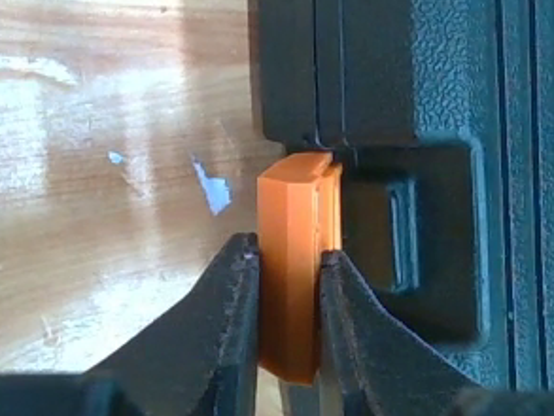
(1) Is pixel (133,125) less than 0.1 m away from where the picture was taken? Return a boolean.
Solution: false
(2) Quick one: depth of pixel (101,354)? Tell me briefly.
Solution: Maybe 0.178 m.
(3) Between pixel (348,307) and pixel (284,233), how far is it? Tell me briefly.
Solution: My estimate is 0.033 m.
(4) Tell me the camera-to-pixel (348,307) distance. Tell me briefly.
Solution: Somewhere near 0.108 m.
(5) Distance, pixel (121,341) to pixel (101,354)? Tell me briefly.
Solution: I get 0.006 m.
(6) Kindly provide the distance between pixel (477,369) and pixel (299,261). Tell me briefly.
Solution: Just about 0.052 m.
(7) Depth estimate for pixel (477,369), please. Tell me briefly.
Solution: Roughly 0.161 m.
